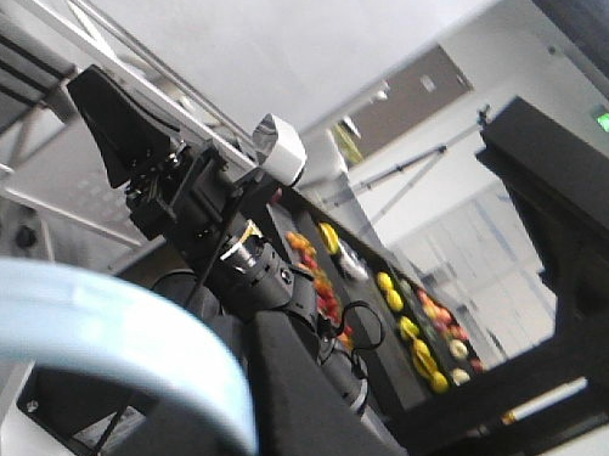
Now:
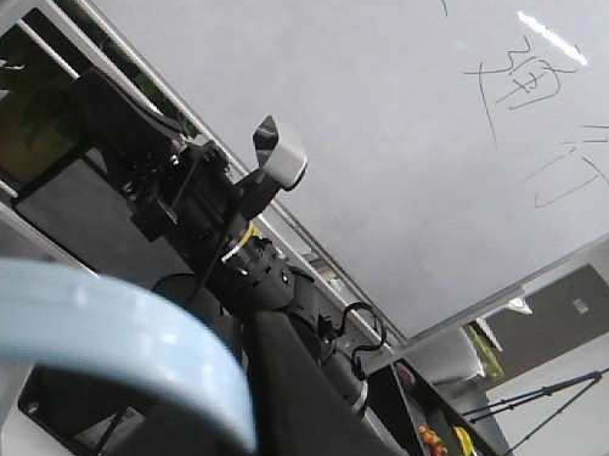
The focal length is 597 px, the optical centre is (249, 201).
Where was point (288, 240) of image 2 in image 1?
[121, 56]
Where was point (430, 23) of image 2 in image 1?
out of view
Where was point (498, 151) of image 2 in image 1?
out of view
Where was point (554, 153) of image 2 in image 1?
out of view
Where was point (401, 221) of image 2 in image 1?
[253, 20]
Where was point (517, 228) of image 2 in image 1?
[379, 15]
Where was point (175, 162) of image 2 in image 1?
moved
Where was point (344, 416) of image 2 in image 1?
on the gripper
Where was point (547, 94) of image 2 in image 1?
out of view
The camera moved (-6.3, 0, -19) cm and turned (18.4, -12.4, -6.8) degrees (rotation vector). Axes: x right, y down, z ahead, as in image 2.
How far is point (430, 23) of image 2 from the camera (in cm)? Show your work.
In image 1: out of view, so can't triangulate
Estimated depth ~ 103.5 cm
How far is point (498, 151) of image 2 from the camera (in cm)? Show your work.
In image 1: out of view, so can't triangulate
Estimated depth ~ 120.7 cm
